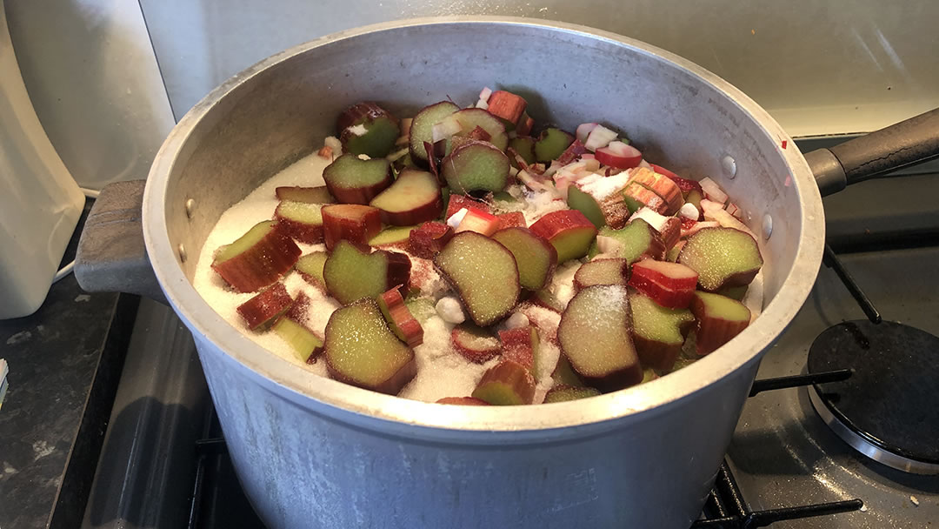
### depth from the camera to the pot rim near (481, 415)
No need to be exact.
34 centimeters

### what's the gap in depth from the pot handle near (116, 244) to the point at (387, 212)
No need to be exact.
9 centimeters

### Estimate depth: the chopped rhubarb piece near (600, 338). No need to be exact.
43 centimeters

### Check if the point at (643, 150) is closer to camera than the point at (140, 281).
No

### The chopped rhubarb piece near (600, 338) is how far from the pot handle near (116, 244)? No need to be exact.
22 centimeters

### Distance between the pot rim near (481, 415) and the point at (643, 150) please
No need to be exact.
28 centimeters

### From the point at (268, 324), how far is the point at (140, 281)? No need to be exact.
6 centimeters

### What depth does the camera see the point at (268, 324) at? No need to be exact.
46 centimeters

